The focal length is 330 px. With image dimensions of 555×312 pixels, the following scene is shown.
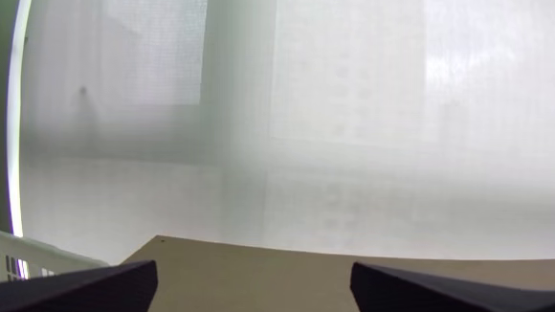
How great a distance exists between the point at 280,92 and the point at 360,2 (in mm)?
234

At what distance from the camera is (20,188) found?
2.043 ft

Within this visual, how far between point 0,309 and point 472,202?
70.9cm

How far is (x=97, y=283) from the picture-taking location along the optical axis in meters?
0.064

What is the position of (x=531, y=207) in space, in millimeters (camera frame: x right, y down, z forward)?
(580, 97, 579)

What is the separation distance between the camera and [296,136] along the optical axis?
0.591m

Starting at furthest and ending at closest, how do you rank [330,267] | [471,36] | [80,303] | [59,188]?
[59,188], [471,36], [330,267], [80,303]

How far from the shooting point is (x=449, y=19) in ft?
1.826

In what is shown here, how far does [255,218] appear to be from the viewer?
0.605 metres

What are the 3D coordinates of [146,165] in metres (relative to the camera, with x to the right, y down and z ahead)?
(-0.252, 0.015, 0.604)

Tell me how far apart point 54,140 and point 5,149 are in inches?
6.65

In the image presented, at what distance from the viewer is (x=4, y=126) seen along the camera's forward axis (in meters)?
0.597

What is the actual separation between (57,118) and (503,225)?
998mm

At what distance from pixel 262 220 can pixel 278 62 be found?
29.1cm

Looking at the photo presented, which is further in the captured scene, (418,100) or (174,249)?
(418,100)

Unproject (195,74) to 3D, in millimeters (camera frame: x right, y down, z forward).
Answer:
(-149, -154, 586)

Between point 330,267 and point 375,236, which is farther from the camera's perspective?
point 375,236

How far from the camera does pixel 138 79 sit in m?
0.590

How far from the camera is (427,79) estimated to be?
57.1 centimetres

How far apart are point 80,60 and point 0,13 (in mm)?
349

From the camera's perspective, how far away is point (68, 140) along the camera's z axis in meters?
0.605

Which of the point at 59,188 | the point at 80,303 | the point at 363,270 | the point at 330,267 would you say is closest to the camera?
the point at 80,303

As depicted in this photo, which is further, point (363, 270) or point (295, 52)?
point (295, 52)
